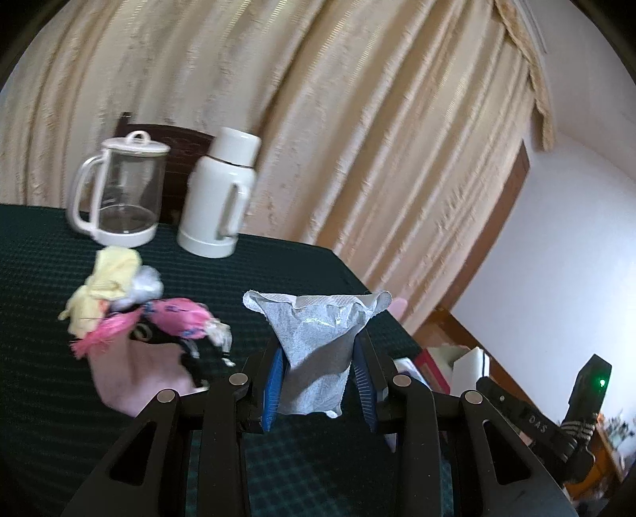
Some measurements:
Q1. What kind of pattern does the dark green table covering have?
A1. a small grid or check

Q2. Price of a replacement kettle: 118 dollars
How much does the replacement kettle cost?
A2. 118 dollars

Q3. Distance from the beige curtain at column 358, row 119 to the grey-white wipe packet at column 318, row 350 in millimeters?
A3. 730

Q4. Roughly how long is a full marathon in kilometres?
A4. about 42 kilometres

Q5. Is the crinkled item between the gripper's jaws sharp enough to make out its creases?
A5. Yes, its creases are clearly visible.

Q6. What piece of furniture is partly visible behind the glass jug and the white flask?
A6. chair

